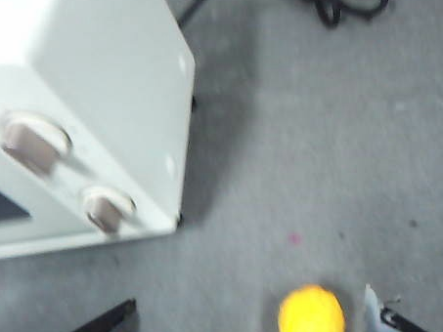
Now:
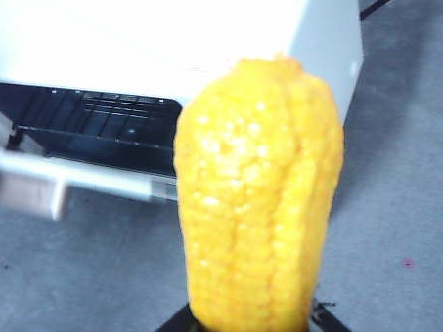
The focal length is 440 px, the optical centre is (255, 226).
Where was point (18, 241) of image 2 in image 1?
out of view
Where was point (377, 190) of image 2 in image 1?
[245, 178]
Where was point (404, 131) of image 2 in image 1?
[257, 116]
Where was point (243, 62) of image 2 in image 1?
moved
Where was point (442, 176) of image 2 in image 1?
[305, 144]
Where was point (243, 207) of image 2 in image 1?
out of view
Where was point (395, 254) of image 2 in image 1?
[279, 233]
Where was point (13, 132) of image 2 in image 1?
out of view
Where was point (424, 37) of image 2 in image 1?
[254, 33]
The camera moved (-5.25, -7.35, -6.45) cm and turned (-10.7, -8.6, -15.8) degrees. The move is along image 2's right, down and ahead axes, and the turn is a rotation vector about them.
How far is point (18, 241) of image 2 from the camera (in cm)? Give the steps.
In image 1: out of view, so can't triangulate
Depth ≈ 54.9 cm
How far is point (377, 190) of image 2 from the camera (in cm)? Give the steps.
In image 1: (245, 178)
Lens distortion: small
Without the rotation = (245, 178) rotated by (10.7, 8.6, 15.8) degrees = (337, 100)
Shift in y = 100 − 190 = -90 px
Pixels from centre = 100 − 226 = -126 px
Depth = (focal length × move down − pixels from centre × move ahead) / shift = (440 × (-7.35) − (-126) × (-6.45)) / (-90) = (-3234 − 812.7) / (-90) = -4046.7 / (-90) = 45.0 cm
